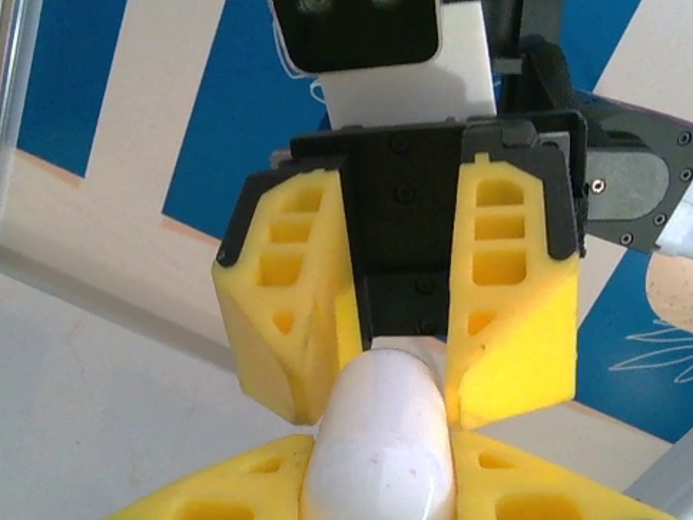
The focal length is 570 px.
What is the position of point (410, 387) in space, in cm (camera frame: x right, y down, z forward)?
(0.9, 1.9, 8.3)

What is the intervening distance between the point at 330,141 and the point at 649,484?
0.383 meters

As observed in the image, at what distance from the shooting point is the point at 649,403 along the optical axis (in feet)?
2.295

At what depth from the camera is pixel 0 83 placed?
69.7 centimetres

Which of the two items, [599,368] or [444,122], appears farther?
[599,368]

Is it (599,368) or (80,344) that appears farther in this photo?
(599,368)

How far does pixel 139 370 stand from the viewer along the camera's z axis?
0.653 meters

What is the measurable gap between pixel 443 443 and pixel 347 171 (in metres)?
0.096

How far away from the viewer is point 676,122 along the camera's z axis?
0.229 meters

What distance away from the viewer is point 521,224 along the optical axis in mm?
119

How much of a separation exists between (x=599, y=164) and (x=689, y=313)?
54.8 centimetres

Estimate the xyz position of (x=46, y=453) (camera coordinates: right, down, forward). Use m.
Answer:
(-0.267, 0.172, 0.511)

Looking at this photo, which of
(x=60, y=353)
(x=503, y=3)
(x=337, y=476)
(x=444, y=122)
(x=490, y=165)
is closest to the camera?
(x=337, y=476)

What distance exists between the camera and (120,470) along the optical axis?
0.523 metres

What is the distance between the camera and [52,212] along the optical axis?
2.514ft

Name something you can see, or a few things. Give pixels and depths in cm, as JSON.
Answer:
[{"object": "case", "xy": [381, 480], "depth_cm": 6.6}]

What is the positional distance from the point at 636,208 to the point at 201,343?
0.647 m

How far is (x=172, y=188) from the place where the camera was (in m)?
0.724
